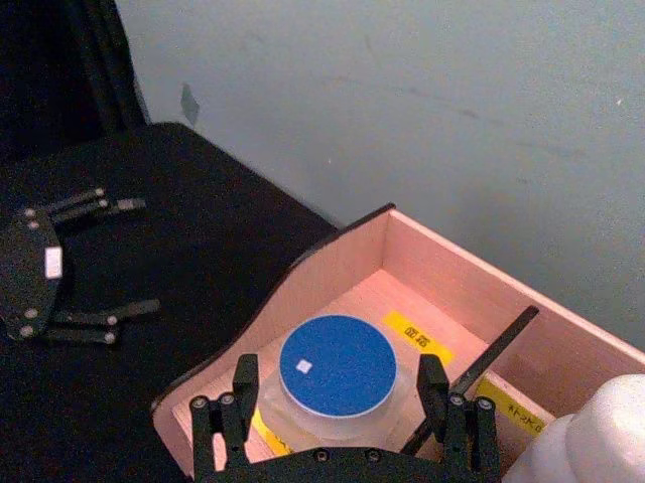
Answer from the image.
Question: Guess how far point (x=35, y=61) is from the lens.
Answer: 26.0 inches.

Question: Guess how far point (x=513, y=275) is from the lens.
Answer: 12.9 inches.

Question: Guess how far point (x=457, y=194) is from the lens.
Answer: 13.2 inches.

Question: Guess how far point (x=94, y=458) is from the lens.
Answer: 10.9 inches.

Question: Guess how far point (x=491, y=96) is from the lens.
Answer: 10.9 inches.

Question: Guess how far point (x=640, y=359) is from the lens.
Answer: 7.1 inches.

